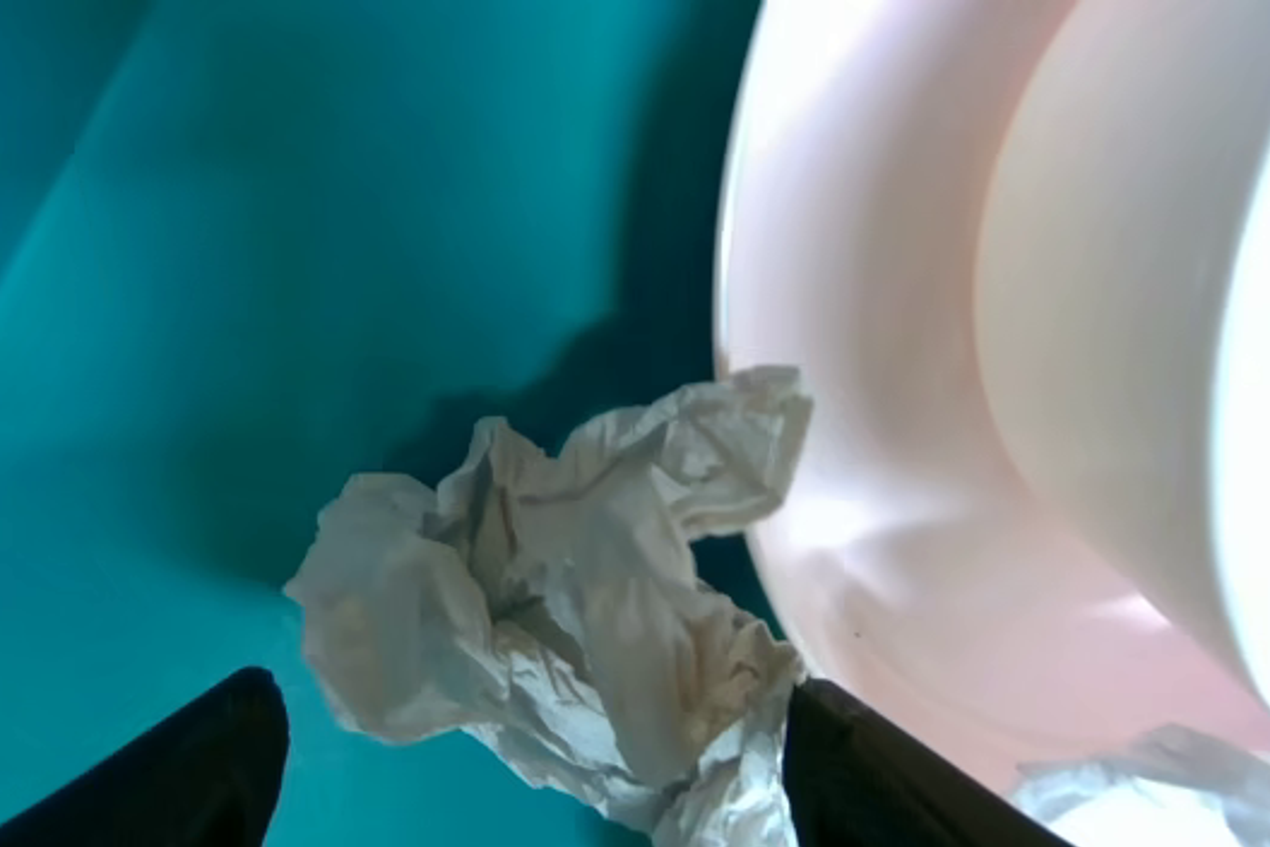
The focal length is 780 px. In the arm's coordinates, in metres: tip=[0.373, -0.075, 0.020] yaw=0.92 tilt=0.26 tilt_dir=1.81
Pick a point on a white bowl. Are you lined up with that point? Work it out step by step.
White bowl: at (1143, 237)
Going straight down, the gripper lands at: (530, 712)
Offset right in the picture ≈ 0.052 m
Offset up in the picture ≈ 0.057 m
Picture right, in the arm's axes = (cos(yaw), sin(yaw)) = (cos(0.92), sin(0.92)) = (0.606, 0.796)
Picture up, in the arm's axes = (-sin(yaw), cos(yaw)) = (-0.796, 0.606)
Move = offset right × picture right + offset up × picture up = 0.052 × (0.606, 0.796) + 0.057 × (-0.796, 0.606) = (-0.014, 0.076) m
Goal = tip + move = (0.373, -0.075) + (-0.014, 0.076) = (0.359, 0.001) m
Length of the move = √((-0.014)² + 0.076²) = 0.077 m
Lined up (within 0.02 m)? 0.077 ≥ 0.02, so no
